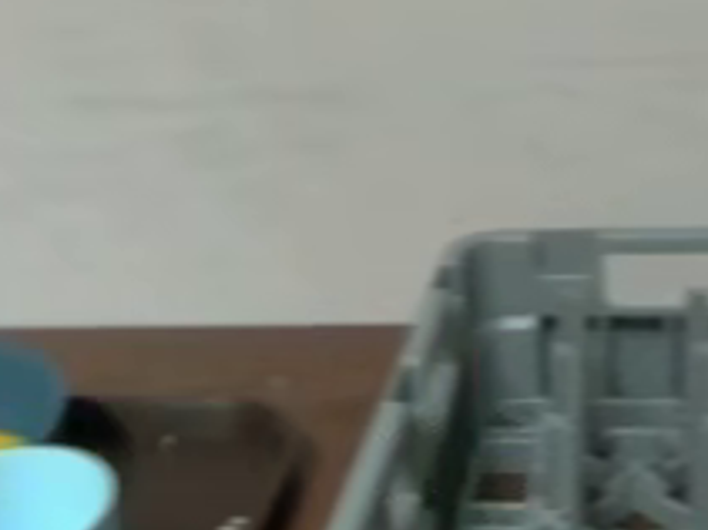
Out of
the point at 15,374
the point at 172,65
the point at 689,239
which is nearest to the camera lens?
the point at 689,239

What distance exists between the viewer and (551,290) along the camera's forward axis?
0.501 metres

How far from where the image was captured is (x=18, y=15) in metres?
0.637

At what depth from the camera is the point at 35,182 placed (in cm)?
67.3

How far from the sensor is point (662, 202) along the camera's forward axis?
593 mm

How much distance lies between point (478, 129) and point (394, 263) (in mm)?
96

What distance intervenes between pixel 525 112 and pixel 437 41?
0.061 m

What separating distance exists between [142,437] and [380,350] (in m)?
0.143

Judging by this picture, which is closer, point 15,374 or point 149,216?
point 15,374

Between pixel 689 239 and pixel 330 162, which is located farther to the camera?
pixel 330 162

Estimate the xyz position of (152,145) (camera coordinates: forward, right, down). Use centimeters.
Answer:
(64.9, -11.2, -6.9)

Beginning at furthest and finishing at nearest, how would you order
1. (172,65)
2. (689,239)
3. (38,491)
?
(172,65) > (689,239) > (38,491)

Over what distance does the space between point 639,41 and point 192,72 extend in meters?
0.248

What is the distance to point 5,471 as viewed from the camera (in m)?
0.383

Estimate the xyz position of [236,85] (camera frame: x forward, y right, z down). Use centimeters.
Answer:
(62.4, -6.3, -10.1)

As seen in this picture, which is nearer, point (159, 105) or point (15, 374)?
point (15, 374)

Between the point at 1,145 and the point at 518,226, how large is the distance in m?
0.305

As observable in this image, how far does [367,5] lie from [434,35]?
0.130 ft

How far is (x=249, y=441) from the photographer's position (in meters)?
0.542

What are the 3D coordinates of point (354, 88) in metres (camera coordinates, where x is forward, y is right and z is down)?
(0.609, 0.002, -0.098)

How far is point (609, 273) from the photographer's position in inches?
19.82

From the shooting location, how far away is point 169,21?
61.9 cm

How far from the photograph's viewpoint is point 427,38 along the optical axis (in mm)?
590
